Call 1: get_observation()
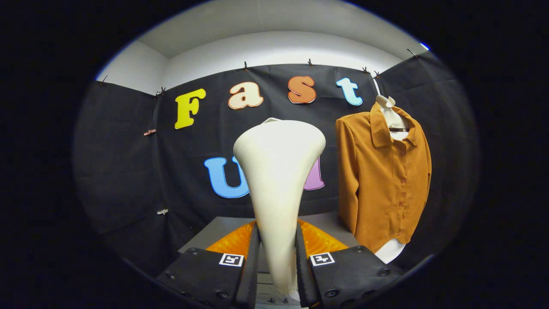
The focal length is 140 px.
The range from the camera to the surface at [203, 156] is 858 mm.
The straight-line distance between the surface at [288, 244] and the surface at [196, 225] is 1151 mm.
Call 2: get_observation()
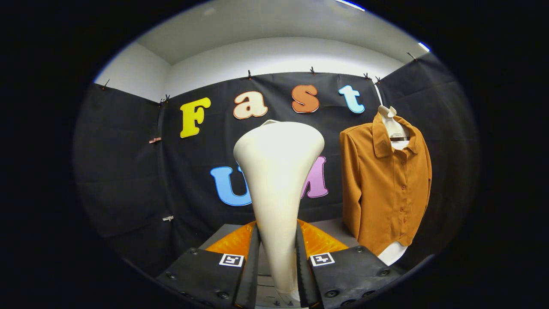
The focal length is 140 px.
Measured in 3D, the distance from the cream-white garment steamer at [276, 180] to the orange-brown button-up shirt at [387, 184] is 437 mm.
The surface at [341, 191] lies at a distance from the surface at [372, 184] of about 591 mm.
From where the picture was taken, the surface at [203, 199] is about 888 mm away.
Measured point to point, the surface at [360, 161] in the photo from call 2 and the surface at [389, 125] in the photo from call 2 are 216 mm apart.
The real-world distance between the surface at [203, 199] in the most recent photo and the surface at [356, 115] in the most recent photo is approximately 1388 mm.
